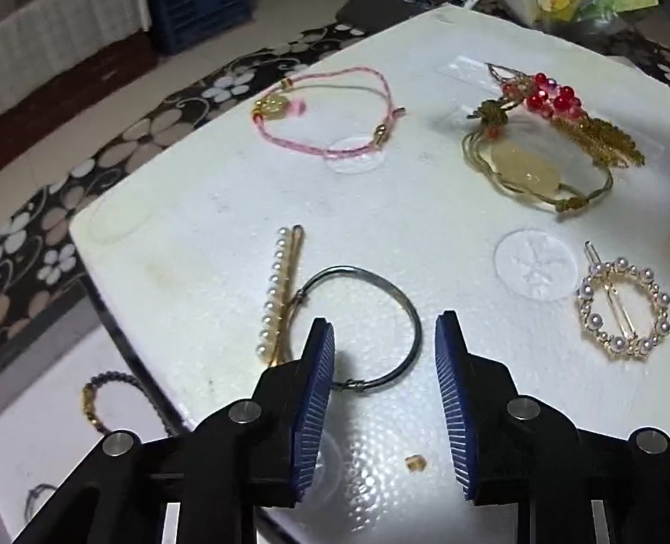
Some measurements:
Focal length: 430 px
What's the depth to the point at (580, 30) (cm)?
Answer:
41.0 centimetres
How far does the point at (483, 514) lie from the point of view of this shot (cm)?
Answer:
10.4 centimetres
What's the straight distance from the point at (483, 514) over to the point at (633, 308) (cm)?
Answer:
9.2 centimetres
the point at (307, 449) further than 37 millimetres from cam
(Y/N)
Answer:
Y
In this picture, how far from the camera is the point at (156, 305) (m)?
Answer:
0.159 metres
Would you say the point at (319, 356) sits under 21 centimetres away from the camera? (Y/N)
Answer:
Y
